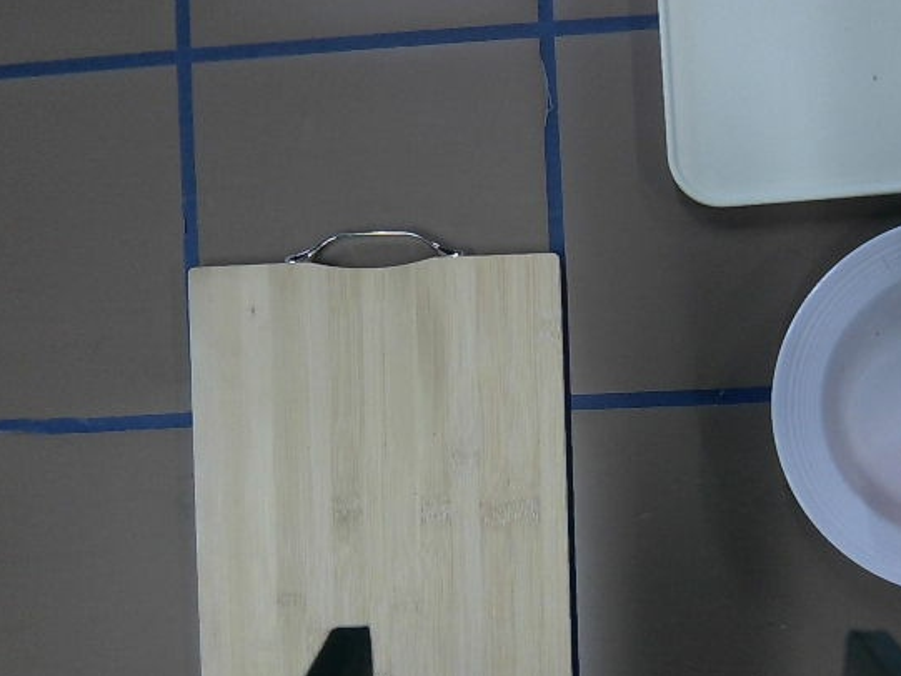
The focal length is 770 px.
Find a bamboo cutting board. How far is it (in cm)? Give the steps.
Pixel: (378, 408)
Edge pixels: (197, 525), (567, 515)
Size in the image = sqrt((567 - 197)^2 + (525 - 515)^2) = 370 px
Real size: about 24.7 cm
Depth = focal length * real size / size in the image = 770 * 24.7 / 370 = 51.4 cm
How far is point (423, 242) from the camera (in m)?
0.50
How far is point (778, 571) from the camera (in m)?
0.49
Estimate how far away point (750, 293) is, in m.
0.49
